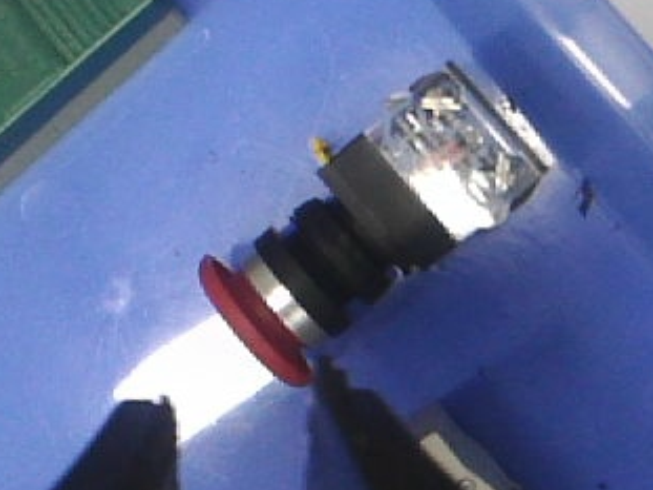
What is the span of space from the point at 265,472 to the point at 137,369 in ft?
0.14

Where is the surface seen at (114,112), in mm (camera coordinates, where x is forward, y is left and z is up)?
(262, 55, 34)

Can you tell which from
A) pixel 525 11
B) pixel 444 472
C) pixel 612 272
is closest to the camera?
pixel 444 472

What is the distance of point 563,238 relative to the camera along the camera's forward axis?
0.25 meters

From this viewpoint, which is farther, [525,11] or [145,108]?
[145,108]

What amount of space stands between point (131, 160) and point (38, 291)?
42mm

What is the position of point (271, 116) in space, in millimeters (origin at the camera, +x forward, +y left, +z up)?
(258, 14, 32)

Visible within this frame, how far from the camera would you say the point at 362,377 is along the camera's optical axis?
25.7cm

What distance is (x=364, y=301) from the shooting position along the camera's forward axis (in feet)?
0.77

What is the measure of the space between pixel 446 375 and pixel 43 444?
0.11 metres

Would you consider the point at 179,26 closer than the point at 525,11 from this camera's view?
No

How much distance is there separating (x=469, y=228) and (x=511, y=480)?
0.213 ft

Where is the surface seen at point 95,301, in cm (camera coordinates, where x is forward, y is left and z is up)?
(26.4, 6.0, -1.5)

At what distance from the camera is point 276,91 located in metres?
0.26

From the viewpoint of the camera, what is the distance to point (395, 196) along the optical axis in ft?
0.74

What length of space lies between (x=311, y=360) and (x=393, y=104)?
68 mm

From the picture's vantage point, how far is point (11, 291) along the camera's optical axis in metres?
0.27

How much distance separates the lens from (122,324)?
0.865ft

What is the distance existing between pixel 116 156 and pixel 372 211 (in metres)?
0.08

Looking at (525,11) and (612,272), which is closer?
(525,11)

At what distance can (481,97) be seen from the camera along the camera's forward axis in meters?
0.22

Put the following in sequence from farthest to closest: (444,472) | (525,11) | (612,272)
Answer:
1. (612,272)
2. (525,11)
3. (444,472)

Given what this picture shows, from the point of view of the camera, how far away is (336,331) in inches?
9.17
